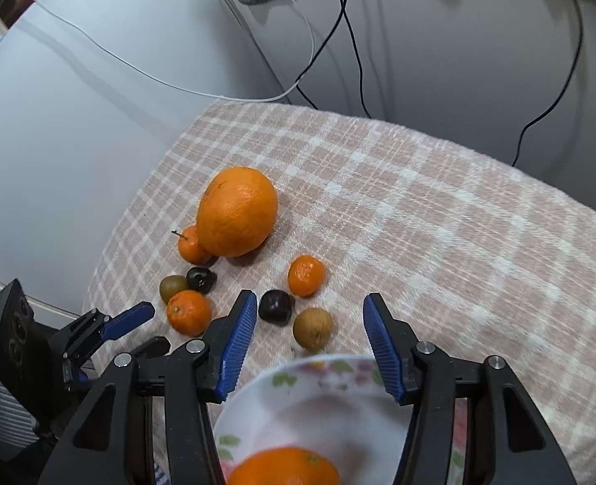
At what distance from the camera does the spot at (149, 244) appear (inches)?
11.2 in.
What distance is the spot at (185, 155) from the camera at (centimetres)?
33.3 cm.
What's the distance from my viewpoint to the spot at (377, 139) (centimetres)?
21.2 cm.
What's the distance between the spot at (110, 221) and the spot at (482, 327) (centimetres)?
49.0 cm.
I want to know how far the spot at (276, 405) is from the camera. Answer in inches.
5.4 in.
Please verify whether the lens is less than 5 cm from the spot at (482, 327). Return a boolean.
False
